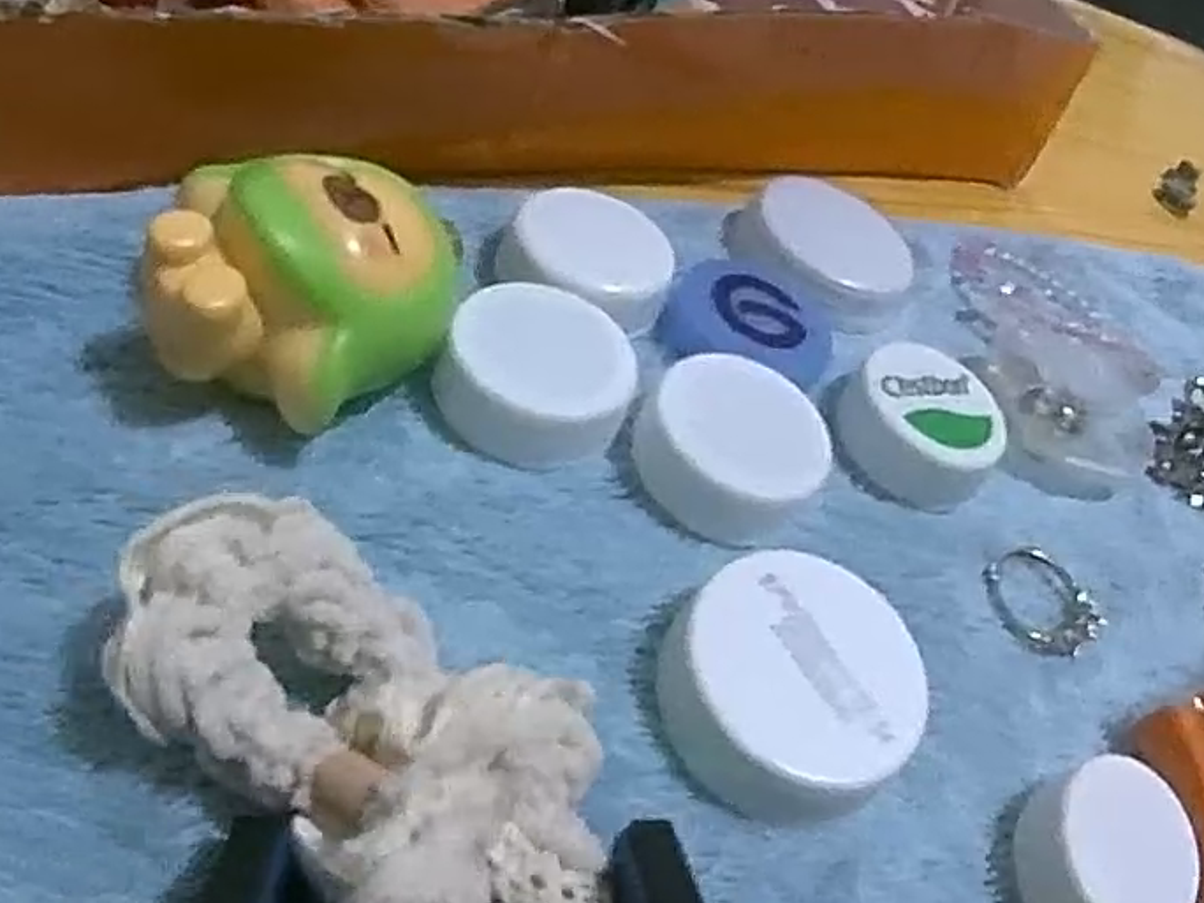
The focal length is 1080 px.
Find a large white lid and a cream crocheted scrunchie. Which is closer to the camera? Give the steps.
Large white lid: pixel (794, 685), depth ≈ 13.9 cm
Cream crocheted scrunchie: pixel (381, 782), depth ≈ 11.4 cm
Depths: 11.4 < 13.9
Answer: cream crocheted scrunchie
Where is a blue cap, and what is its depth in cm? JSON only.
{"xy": [745, 319], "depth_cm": 18.3}
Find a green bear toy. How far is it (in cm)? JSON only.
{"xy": [301, 307], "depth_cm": 14.3}
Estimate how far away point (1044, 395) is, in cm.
19.9
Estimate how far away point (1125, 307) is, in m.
0.238
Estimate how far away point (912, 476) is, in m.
0.174
